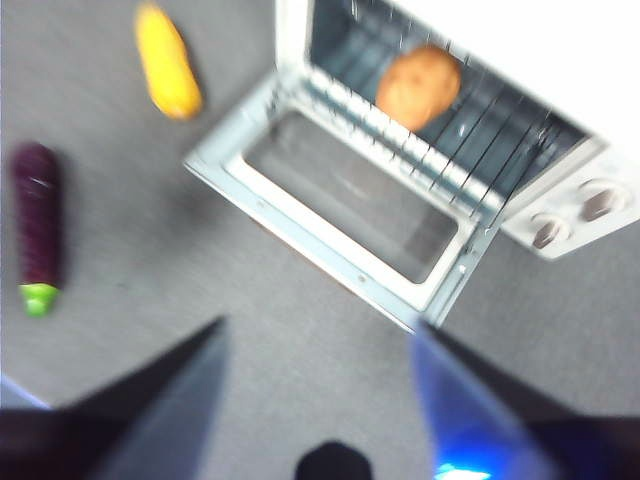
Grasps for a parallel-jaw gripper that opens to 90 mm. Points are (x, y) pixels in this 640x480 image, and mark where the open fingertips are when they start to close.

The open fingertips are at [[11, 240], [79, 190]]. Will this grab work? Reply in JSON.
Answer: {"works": true}

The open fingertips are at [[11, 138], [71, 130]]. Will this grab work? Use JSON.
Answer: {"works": false, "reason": "misses"}

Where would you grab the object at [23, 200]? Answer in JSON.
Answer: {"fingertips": [[16, 232], [72, 225]]}

